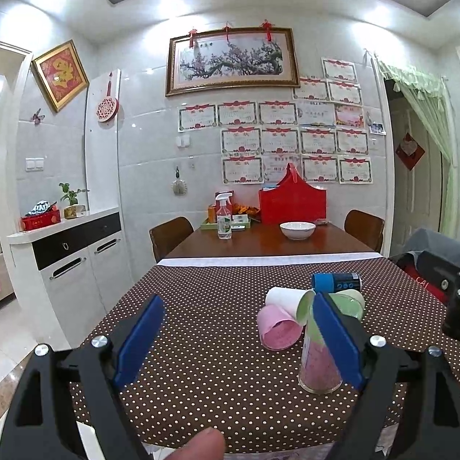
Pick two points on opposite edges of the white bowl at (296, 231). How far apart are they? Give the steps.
Actual span ≈ 14.7 cm
Opposite edges: (281, 230), (314, 230)
Span in pixels = 314 − 281 = 33 px
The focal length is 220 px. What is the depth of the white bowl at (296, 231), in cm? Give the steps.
Depth = focal length × actual span / span in pixels = 220 × 14.7 / 33 = 98.0 cm
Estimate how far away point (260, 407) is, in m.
0.229
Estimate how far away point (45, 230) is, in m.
0.830
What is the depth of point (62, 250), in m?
0.960
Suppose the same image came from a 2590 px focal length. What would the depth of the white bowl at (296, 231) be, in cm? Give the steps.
Depth = focal length × actual span / span in pixels = 2590 × 14.7 / 33 = 1153.7 cm
